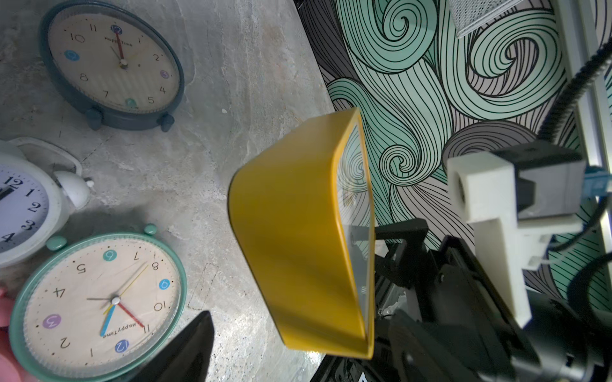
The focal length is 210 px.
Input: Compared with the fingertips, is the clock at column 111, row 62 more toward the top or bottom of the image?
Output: Top.
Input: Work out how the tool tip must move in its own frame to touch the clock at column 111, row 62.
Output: Left: 0.215m; up: 0.104m; forward: 0.218m.
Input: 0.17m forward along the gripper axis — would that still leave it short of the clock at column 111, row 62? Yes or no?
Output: Yes.
